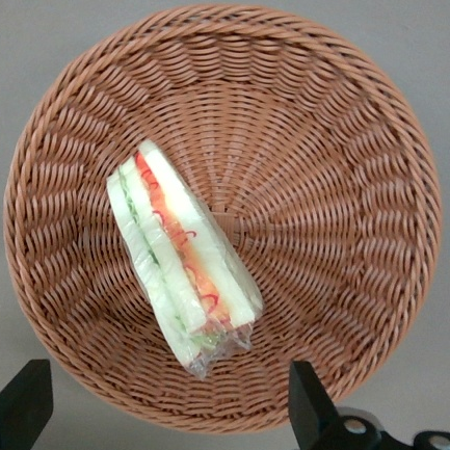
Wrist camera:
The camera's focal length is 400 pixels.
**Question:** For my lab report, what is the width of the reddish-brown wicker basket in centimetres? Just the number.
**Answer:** 28.9

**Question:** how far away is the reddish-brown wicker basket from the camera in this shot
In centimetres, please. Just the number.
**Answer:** 29.5

